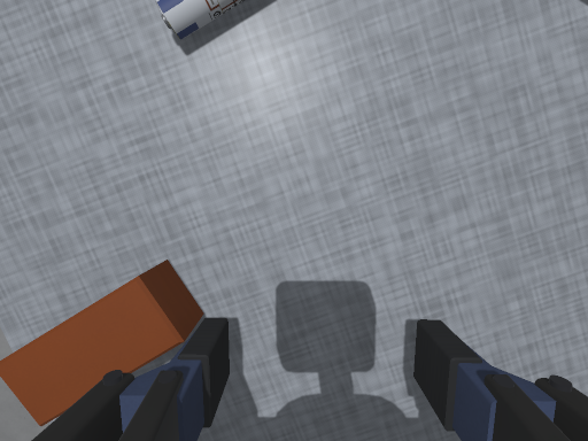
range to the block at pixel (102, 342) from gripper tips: 8.2cm
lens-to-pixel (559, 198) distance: 12.3cm
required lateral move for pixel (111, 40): Left
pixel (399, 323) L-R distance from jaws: Right 3.7cm
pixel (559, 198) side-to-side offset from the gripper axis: Right 10.6cm
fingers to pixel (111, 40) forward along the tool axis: 1.5cm
